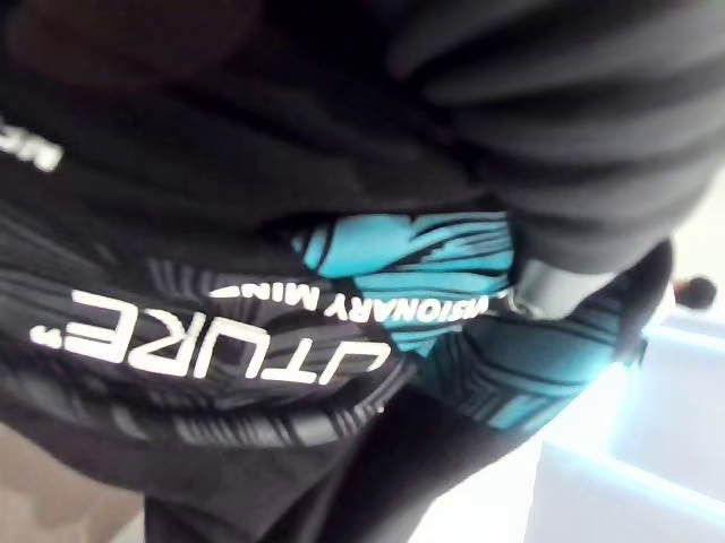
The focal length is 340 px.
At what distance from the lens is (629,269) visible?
7.0 centimetres

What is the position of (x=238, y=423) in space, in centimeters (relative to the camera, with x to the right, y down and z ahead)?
(-2.8, 2.9, 7.1)

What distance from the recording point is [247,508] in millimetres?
84

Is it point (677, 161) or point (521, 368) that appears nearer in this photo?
point (677, 161)

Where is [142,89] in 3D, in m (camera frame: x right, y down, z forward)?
(-0.032, -0.026, 0.047)

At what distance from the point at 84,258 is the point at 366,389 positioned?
56 millimetres

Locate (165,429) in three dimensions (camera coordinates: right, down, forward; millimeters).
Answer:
(-40, 29, 67)

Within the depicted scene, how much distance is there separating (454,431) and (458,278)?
4.3 centimetres

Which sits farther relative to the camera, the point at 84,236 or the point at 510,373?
the point at 510,373

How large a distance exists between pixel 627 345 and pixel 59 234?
0.339ft

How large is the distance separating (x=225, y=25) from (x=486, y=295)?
2.34 inches

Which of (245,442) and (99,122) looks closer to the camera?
(99,122)

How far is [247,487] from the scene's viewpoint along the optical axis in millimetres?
82

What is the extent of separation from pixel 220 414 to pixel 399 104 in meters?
0.066

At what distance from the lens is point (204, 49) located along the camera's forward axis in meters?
0.046

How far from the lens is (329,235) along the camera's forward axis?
5.7cm

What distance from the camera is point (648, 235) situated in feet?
0.169

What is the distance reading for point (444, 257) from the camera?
61mm

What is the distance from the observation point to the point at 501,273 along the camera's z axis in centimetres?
6.5

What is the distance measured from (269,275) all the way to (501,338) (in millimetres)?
51

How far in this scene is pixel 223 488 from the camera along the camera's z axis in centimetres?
8.1
